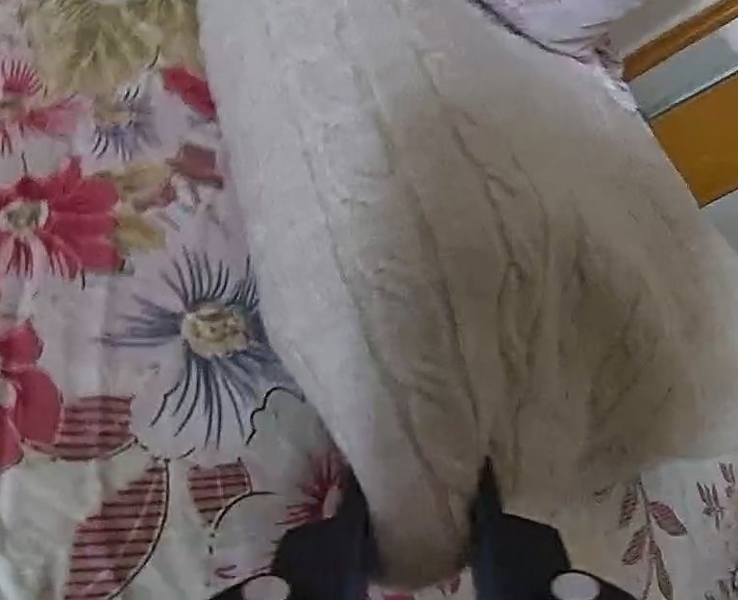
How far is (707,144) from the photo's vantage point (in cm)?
146.4

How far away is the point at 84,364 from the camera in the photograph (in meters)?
0.108

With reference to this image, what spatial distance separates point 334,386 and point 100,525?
53 mm

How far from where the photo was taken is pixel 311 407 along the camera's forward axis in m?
0.142

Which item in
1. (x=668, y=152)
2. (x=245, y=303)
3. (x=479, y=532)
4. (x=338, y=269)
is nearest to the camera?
(x=479, y=532)

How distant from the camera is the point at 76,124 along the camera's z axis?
12.9 centimetres

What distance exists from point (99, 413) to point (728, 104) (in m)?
1.778

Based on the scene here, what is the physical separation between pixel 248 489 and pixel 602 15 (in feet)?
1.340

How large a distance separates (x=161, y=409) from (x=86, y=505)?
0.088 feet

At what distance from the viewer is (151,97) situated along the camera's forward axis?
14.8 centimetres

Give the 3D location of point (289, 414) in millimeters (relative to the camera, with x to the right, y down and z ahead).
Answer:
(-19, 27, 137)

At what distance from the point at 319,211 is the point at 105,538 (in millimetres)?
77

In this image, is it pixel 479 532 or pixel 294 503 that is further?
pixel 294 503

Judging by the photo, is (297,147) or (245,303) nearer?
(297,147)

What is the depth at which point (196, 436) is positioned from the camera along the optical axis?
0.390ft

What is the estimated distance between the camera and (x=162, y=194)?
0.140 meters

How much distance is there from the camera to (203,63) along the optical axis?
168 millimetres

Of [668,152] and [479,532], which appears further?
[668,152]

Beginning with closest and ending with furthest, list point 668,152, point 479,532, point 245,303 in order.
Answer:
point 479,532, point 245,303, point 668,152

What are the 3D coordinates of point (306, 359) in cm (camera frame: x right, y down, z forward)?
(-1.3, 1.2, 11.7)

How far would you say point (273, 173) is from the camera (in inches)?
4.92

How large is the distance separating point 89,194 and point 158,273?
0.025m

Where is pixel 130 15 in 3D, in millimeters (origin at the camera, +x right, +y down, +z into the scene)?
(-73, -85, 153)
